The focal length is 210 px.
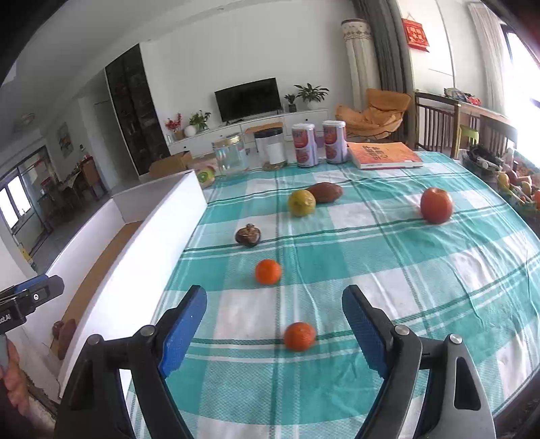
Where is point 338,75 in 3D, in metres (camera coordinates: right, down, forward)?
(0.894, -2.142, 2.150)

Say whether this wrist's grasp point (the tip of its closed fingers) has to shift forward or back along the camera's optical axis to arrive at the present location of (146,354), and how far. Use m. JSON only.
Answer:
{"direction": "back", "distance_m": 0.074}

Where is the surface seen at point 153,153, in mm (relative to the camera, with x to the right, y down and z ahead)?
(-1930, -1266, 2783)

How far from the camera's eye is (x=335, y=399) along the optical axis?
14.4cm

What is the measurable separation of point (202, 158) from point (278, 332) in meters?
2.86

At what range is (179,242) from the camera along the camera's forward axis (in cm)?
36.0

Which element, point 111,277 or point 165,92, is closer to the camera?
point 111,277

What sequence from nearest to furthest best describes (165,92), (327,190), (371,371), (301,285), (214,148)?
(371,371)
(301,285)
(327,190)
(214,148)
(165,92)

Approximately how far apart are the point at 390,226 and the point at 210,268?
31.0 cm

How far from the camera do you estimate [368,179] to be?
0.45 m

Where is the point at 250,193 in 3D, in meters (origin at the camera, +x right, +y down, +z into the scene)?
(-0.054, -0.094, 0.496)

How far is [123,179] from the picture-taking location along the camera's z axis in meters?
3.55

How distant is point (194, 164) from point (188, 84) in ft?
4.19

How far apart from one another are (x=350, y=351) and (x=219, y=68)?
3.21 meters

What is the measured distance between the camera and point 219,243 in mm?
368

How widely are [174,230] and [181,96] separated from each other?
306.3 cm

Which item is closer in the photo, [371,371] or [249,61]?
[371,371]

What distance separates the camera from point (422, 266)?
0.24 metres

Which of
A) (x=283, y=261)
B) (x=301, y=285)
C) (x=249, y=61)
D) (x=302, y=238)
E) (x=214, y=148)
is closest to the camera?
(x=301, y=285)

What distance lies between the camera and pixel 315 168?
0.55 m

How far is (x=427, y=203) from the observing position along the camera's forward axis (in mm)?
287

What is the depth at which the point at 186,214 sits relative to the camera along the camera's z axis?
394 mm

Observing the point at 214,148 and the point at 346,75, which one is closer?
the point at 214,148

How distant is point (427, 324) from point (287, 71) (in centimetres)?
302.5

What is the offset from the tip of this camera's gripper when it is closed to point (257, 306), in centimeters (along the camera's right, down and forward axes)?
(-2.2, 5.7, 12.1)

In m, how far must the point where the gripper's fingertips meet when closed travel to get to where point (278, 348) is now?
0.12

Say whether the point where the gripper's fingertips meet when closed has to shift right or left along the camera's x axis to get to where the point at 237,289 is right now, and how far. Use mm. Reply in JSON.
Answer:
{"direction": "left", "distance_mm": 50}
